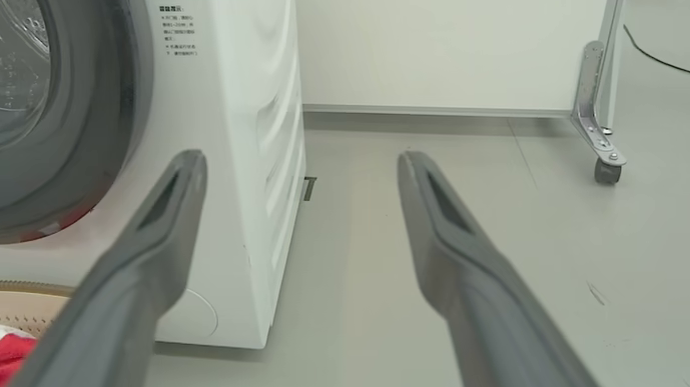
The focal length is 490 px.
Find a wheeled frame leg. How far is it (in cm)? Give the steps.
Pixel: (596, 134)
Edge pixels: (583, 57), (606, 183)
Apparent span = √((606 − 583)² + (183 − 57)²) = 128 px
Actual span ≈ 24.0 cm
Depth = focal length × actual span / apparent span = 490 × 24.0 / 128 = 91.9 cm
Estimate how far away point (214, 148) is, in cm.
46.7
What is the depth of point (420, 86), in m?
0.995
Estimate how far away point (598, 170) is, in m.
0.850
